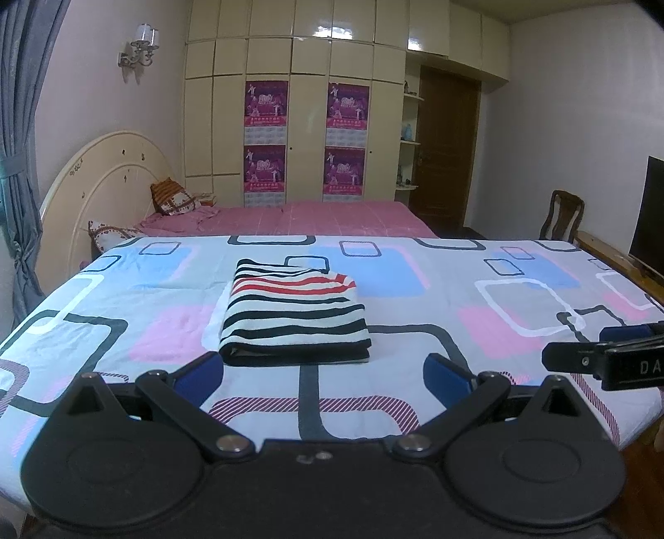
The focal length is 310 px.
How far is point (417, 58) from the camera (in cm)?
237.2
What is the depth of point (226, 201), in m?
2.650
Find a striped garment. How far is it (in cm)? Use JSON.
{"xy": [294, 315], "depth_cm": 47.3}
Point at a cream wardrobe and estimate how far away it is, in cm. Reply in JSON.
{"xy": [306, 103], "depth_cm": 240.7}
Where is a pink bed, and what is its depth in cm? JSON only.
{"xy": [290, 217], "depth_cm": 195.7}
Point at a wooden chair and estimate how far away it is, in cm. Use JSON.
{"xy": [562, 216], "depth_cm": 205.0}
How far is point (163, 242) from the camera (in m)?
0.785
